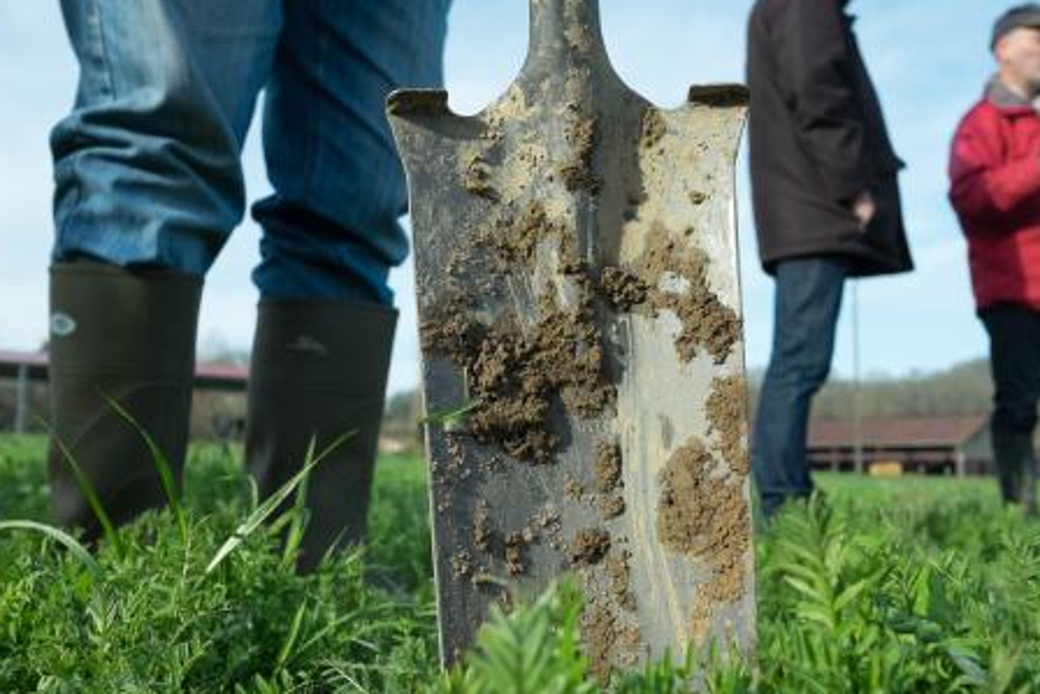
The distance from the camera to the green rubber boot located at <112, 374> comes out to 173 cm.
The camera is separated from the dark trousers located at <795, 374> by 300 cm.
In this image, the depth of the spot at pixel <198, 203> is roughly 175 cm.
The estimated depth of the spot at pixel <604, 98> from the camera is 151 cm.
